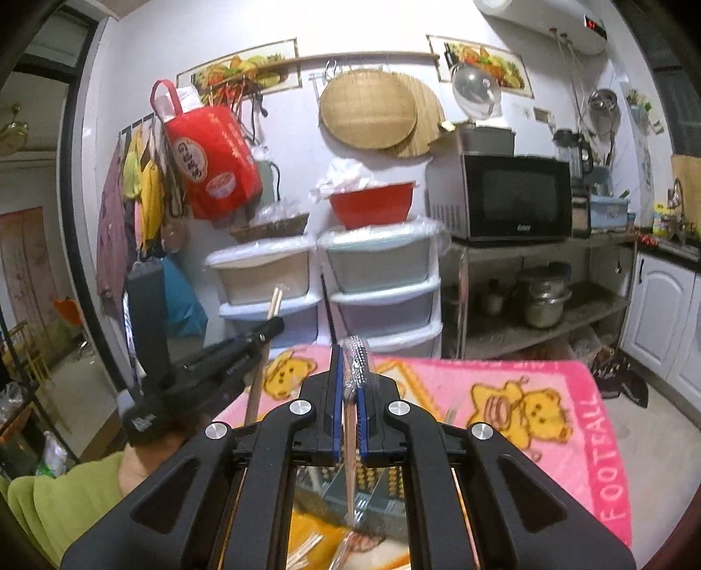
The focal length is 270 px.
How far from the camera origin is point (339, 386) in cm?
8.9

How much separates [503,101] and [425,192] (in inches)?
26.91

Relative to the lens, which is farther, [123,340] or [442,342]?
[123,340]

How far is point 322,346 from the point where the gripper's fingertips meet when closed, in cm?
63.5

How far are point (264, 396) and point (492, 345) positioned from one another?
0.77 m

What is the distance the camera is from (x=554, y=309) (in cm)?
79.8

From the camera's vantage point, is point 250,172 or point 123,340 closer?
point 250,172

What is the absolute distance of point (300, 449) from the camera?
0.215ft

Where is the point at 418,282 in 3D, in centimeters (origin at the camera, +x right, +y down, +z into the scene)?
(21.0, -1.8, 78.2)

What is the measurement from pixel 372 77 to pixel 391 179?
0.46 meters

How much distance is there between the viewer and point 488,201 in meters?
0.68

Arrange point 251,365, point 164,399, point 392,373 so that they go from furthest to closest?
point 392,373 > point 251,365 > point 164,399

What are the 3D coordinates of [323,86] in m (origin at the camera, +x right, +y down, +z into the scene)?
(-0.099, -0.822, 0.870)

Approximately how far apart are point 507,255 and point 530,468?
2.690ft

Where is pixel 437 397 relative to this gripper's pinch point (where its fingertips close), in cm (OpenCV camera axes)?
(17.9, 18.4, 36.1)

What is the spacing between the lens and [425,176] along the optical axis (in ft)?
3.29

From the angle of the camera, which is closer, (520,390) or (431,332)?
(520,390)

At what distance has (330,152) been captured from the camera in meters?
0.96

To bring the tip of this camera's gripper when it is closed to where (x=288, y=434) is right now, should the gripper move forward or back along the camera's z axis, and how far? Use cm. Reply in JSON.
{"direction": "back", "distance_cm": 6.2}

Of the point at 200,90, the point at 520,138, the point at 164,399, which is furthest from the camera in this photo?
the point at 520,138

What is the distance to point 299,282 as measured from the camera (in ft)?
2.63

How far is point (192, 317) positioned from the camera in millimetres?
1006

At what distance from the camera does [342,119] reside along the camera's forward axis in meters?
0.89

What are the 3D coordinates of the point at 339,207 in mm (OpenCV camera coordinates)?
(-25, -241, 782)

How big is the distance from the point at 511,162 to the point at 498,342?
0.62 meters

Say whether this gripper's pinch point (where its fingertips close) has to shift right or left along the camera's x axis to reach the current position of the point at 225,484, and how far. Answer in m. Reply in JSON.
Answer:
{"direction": "left", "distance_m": 0.034}

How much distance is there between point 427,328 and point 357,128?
778 mm
